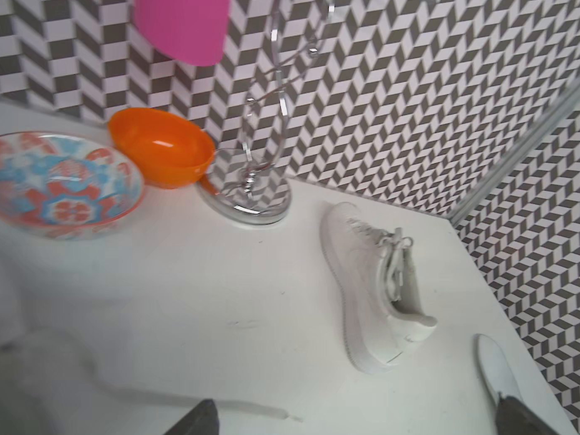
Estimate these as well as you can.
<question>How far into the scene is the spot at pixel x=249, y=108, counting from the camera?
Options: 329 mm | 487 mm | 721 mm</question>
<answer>487 mm</answer>
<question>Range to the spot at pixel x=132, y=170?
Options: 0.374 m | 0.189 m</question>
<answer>0.374 m</answer>
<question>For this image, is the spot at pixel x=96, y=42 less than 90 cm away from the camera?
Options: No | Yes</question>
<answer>Yes</answer>
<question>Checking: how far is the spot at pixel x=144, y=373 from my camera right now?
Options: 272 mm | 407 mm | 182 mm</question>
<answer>272 mm</answer>
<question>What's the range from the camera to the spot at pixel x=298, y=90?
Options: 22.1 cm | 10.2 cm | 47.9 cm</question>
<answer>47.9 cm</answer>
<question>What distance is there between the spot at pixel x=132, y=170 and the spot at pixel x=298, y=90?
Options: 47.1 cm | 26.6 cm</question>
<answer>26.6 cm</answer>
